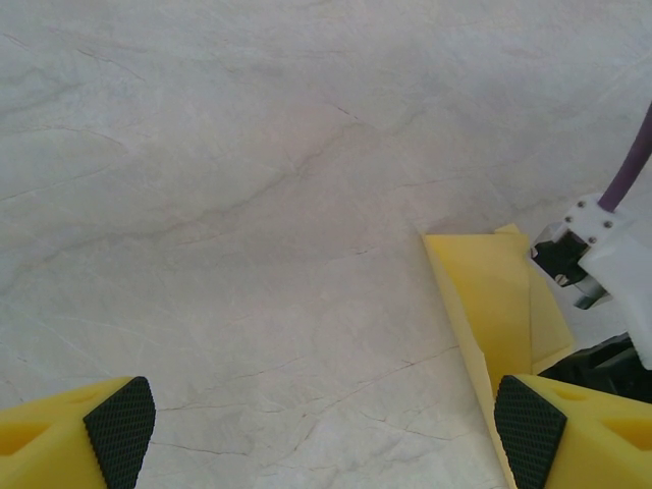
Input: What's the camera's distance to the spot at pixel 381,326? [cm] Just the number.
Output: 26.3
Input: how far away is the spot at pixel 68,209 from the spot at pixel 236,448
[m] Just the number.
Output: 0.177
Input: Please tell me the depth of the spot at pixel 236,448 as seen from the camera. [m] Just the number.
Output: 0.223
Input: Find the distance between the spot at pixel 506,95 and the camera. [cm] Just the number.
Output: 35.2
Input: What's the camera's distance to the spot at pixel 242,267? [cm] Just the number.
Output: 25.7
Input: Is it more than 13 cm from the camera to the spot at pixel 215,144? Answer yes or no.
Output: Yes
